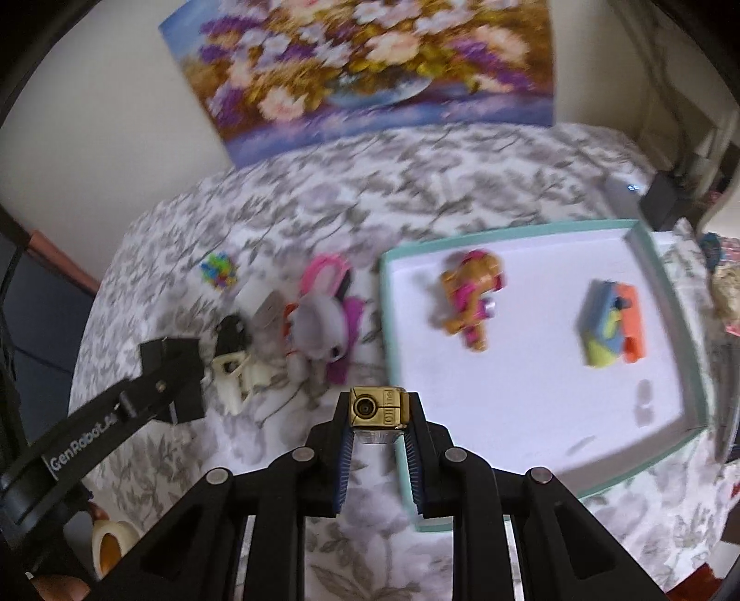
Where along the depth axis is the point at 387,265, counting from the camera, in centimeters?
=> 25.2 centimeters
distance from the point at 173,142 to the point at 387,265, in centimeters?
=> 61.3 centimeters
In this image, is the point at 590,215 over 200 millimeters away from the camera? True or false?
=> true
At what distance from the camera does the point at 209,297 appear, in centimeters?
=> 33.5 centimeters
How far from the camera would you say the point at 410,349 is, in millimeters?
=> 240 millimeters
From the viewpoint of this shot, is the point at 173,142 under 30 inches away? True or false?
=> true
